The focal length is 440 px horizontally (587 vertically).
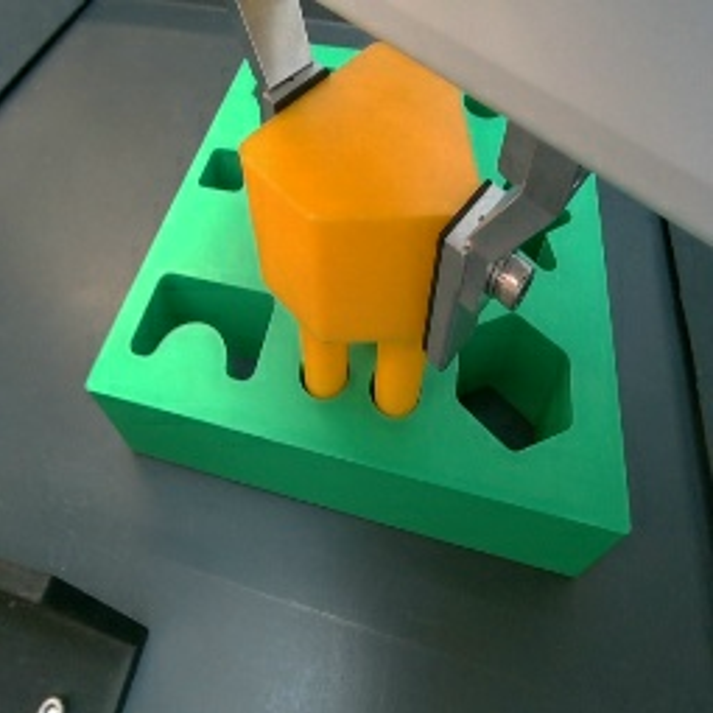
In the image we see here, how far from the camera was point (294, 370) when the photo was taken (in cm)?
19.3

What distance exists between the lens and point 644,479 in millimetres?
224

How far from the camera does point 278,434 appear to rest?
7.11 inches

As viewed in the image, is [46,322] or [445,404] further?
[46,322]

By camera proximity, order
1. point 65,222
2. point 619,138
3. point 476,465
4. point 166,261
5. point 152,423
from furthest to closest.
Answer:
point 65,222 → point 166,261 → point 152,423 → point 476,465 → point 619,138

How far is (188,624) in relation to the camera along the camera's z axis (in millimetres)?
195

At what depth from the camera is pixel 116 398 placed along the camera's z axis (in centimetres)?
18.9

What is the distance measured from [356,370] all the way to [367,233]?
8.2 cm

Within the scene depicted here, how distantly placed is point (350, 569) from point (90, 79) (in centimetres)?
39.6

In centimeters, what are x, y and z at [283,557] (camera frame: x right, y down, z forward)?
(-3.5, 7.2, 20.7)

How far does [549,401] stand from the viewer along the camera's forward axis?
0.214m

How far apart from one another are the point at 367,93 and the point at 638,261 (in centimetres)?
23.4

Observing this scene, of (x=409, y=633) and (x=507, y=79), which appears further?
(x=409, y=633)

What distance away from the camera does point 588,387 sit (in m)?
0.189

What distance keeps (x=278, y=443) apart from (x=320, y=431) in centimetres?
1.8

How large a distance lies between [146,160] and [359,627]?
29.9 centimetres

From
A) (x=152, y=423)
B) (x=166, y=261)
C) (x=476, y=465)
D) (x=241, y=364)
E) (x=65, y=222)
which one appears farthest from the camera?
(x=65, y=222)

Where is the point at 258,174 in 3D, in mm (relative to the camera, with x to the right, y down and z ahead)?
(-28, -40, 126)

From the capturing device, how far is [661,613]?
0.648ft

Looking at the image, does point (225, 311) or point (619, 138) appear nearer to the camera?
point (619, 138)

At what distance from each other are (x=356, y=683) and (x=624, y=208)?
29.3 cm

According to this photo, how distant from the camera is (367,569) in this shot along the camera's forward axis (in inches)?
8.09

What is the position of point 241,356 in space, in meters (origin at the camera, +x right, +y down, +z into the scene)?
(-0.067, 0.000, 0.253)
